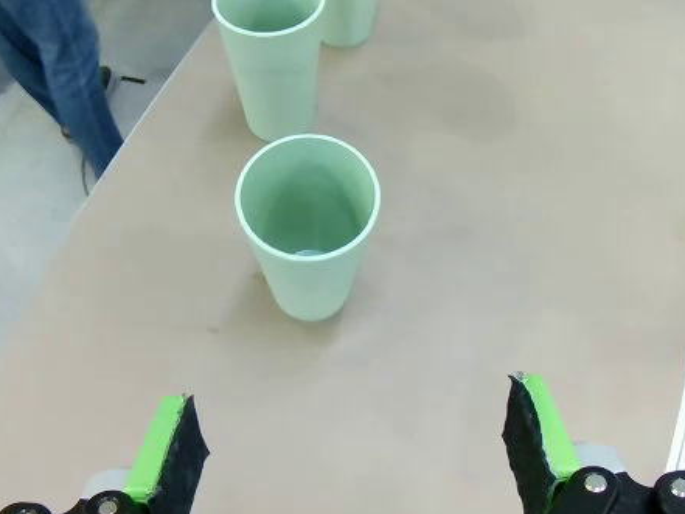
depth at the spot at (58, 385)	17.2 inches
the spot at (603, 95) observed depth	23.1 inches
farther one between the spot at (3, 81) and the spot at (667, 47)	The spot at (3, 81)
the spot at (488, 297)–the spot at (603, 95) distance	11.7 inches
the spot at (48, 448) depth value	16.4 inches
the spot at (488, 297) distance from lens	19.2 inches
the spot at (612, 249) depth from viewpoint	20.2 inches
